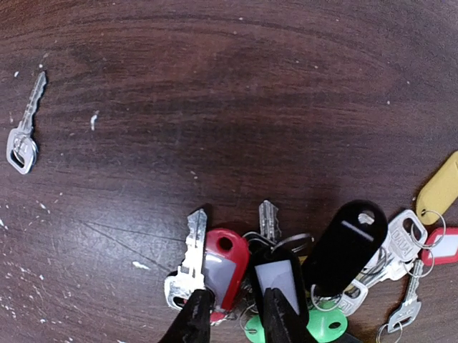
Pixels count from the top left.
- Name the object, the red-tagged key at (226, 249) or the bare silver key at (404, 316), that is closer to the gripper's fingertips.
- the red-tagged key
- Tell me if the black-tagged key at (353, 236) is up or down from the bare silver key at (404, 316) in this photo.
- up
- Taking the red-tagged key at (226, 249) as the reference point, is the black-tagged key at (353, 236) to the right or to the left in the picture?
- right
